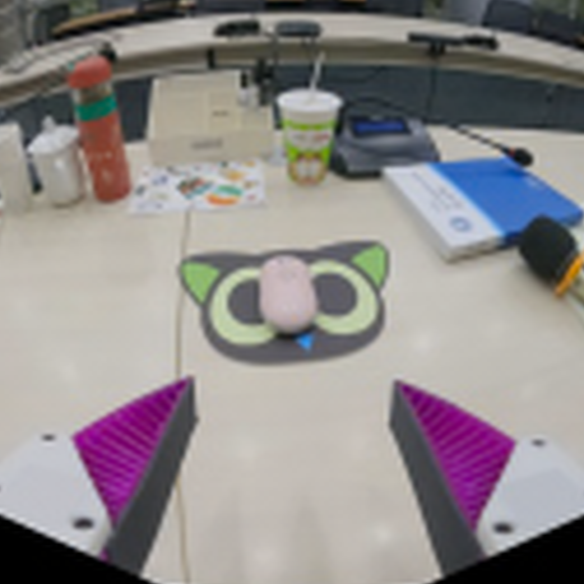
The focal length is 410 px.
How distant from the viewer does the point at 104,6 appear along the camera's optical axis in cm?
309.1

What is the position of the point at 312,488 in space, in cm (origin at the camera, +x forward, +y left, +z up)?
(30.4, -1.7, -16.3)

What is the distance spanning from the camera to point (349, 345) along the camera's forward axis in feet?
1.335

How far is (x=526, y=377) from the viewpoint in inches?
14.57

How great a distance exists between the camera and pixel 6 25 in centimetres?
319.4

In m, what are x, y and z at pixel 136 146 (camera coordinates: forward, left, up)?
(0.721, 0.309, 0.280)

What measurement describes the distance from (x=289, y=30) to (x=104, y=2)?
317.2 cm

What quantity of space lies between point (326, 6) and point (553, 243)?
282.1 cm

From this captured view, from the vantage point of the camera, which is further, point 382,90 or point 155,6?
point 382,90

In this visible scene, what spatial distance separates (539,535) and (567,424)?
35.5 centimetres

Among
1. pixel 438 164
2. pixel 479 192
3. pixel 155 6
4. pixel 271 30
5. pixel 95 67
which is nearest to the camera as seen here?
pixel 95 67

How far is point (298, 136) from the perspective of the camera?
0.539m

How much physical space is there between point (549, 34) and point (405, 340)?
4325mm

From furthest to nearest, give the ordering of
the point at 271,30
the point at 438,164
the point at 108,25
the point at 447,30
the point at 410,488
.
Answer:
the point at 108,25, the point at 447,30, the point at 271,30, the point at 438,164, the point at 410,488

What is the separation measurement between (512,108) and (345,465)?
12.131 feet

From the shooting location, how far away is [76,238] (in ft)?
1.701

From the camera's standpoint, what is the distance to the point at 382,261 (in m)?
0.492

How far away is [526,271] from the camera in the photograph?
0.482 metres

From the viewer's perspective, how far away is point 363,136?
653mm

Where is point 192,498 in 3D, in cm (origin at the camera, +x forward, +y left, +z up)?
(29.4, 8.0, -17.2)

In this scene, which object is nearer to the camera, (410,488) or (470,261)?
(410,488)

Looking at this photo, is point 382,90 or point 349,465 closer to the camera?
point 349,465

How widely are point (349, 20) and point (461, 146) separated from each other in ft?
5.320
